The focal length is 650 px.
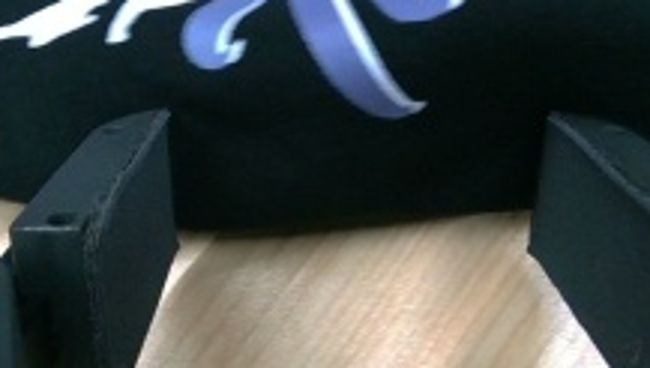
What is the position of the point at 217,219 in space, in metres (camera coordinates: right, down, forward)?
(-0.017, 0.005, 0.100)

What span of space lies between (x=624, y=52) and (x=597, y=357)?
0.166ft

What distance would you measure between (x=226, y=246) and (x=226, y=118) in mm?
21

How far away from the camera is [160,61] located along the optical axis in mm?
97

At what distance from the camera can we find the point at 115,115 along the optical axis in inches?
3.86

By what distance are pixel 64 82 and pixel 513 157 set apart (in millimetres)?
70

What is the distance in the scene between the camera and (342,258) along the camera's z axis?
0.339 feet

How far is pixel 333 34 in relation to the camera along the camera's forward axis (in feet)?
0.306

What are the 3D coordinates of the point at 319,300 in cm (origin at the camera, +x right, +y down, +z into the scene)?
(-0.1, 2.0, 11.4)

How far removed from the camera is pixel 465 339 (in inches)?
4.37

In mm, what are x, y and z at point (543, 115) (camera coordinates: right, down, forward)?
(32, -10, 97)

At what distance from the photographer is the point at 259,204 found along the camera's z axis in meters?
0.100

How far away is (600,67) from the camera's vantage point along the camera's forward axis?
0.093 meters

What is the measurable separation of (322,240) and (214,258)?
0.017 meters

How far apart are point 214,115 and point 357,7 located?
0.087 feet

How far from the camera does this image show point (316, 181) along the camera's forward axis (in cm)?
9.9

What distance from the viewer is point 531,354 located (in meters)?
0.110
